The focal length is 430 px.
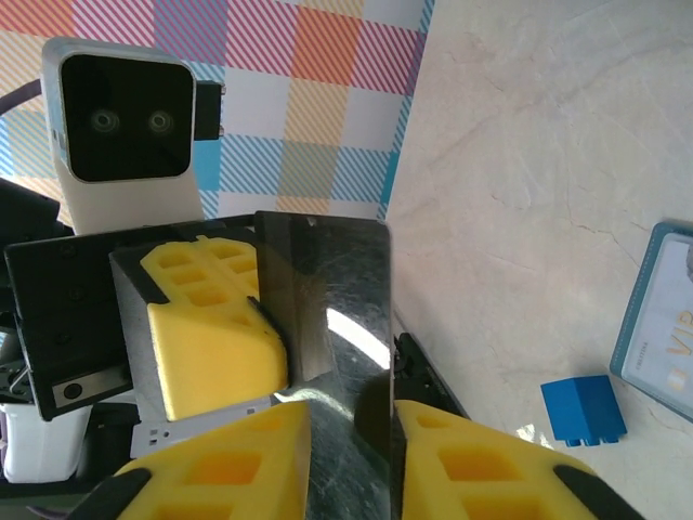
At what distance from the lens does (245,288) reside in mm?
129

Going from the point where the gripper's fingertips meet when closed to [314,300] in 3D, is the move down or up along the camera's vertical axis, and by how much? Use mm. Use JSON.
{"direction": "up", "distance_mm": 26}

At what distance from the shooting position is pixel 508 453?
66mm

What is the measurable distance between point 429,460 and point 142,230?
13.4 cm

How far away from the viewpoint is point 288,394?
0.111 m

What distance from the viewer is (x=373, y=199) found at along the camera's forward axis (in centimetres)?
71.4

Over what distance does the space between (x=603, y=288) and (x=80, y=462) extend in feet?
1.569

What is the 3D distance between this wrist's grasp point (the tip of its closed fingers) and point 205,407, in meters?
0.042

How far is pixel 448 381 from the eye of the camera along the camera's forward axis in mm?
484

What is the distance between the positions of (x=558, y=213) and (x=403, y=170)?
301mm

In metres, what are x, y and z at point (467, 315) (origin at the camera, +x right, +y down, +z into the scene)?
(0.134, 0.058, 0.452)

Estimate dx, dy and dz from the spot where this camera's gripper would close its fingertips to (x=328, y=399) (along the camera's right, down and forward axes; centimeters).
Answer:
(-0.4, -0.5, 0.1)

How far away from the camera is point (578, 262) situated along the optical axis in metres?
0.318

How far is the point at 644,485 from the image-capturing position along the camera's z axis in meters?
0.266

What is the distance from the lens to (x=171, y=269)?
0.132 meters

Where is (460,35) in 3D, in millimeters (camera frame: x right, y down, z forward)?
(135, -255, 476)

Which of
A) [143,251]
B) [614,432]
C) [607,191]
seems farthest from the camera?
[607,191]

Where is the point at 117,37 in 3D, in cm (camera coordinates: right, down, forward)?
(-27.3, -27.3, 51.3)

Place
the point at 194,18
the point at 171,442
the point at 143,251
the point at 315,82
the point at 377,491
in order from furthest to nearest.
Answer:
the point at 315,82
the point at 194,18
the point at 171,442
the point at 143,251
the point at 377,491

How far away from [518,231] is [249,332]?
331mm

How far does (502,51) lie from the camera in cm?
40.5

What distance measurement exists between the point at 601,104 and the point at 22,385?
41.6cm

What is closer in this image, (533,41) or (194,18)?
(533,41)

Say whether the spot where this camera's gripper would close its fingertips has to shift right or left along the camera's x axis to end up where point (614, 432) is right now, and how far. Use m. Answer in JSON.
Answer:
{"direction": "right", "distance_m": 0.176}

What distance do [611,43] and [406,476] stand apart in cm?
34.4

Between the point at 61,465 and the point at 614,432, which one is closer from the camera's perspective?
the point at 614,432

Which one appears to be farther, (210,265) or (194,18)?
(194,18)
